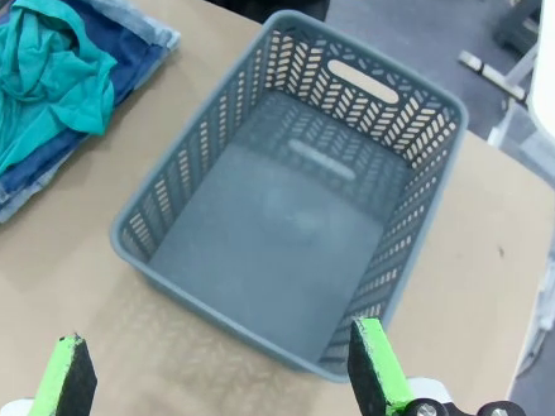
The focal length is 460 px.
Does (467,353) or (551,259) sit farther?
(551,259)

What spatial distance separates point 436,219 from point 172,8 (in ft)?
1.472

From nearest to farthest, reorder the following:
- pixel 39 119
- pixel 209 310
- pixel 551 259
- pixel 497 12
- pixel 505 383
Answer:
pixel 209 310 < pixel 39 119 < pixel 505 383 < pixel 551 259 < pixel 497 12

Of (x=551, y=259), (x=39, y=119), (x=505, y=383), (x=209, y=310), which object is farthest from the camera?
(x=551, y=259)

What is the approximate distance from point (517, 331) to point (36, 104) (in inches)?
23.63

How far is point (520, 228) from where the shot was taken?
0.545 m

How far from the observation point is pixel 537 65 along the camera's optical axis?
27.47 inches

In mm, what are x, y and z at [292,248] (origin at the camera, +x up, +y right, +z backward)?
(-42, 16, -482)

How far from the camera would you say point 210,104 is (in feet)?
1.299

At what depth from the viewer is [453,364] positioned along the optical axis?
46.5 cm

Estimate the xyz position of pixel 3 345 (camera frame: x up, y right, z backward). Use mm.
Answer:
(-140, -278, -396)

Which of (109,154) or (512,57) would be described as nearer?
(109,154)

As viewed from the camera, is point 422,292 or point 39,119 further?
point 422,292

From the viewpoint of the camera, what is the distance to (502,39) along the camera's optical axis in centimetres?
193.3

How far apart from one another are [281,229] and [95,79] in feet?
0.840

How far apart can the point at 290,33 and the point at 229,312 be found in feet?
0.978

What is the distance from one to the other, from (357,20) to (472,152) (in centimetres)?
147.5

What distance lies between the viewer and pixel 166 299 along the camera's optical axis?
445mm

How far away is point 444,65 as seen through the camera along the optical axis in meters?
1.838

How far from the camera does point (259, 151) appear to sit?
20.46 inches

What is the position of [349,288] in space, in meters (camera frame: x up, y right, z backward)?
(-0.084, 0.076, -0.476)

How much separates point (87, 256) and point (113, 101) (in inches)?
6.65

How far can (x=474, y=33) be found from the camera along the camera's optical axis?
1972 mm
